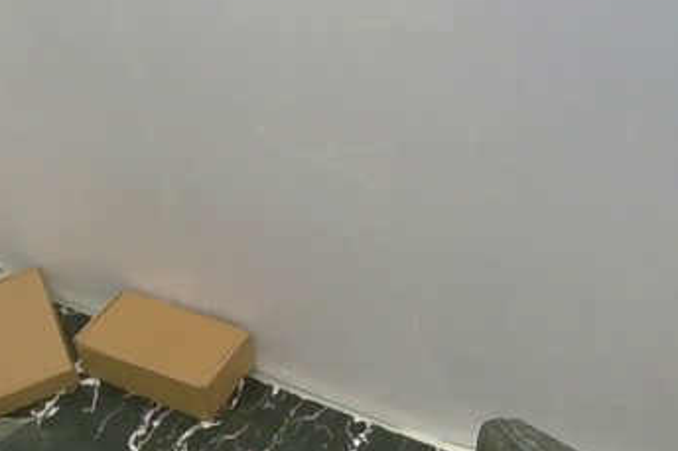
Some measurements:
Determine the physical width of the box near (170, 355). Report lengths in centimeters. Reply in plain English. -> Looks like 10.6 cm.
How much length does the box near (170, 355) have? Report lengths in centimeters. Reply in plain English. -> Maybe 19.1 cm.
So how far away from us is the cardboard near (8, 355) in this picture? Report lengths in centimeters. Reply in plain English. -> Its depth is about 90.1 cm.
